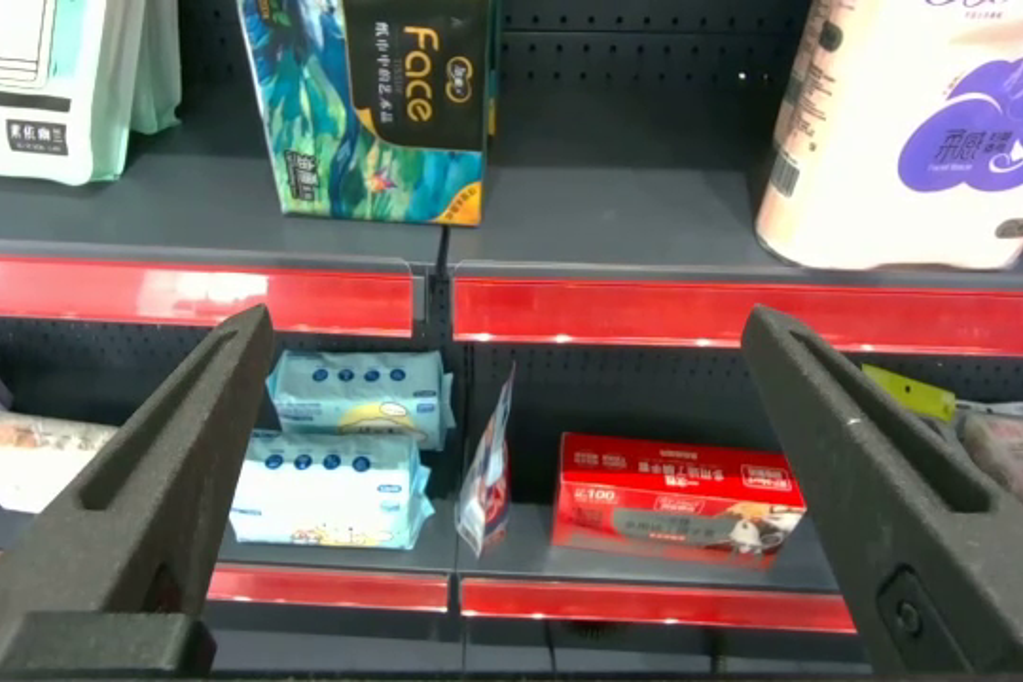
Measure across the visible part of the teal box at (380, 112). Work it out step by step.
True size ≈ 13.9 cm
Edges: (262, 112), (493, 112)
Apparent size = 493 - 262 = 231 px
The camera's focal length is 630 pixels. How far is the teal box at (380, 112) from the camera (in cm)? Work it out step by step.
Depth = focal length * true size / apparent size = 630 * 13.9 / 231 = 37.9 cm
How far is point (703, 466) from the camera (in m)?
0.637
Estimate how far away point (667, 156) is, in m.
0.503
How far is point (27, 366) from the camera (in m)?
0.819
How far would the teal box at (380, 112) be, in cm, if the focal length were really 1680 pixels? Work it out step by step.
Depth = focal length * true size / apparent size = 1680 * 13.9 / 231 = 101.1 cm
